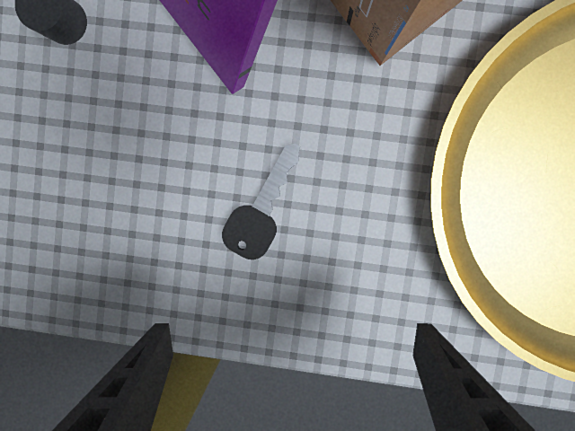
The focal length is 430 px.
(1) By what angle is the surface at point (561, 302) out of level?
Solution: 0 degrees
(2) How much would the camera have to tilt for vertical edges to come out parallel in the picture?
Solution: 84 degrees
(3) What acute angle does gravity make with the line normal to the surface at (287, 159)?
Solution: 0 degrees
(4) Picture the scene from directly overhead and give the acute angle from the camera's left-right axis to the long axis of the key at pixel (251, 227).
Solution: 61 degrees
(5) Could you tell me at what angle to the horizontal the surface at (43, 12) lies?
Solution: 0 degrees
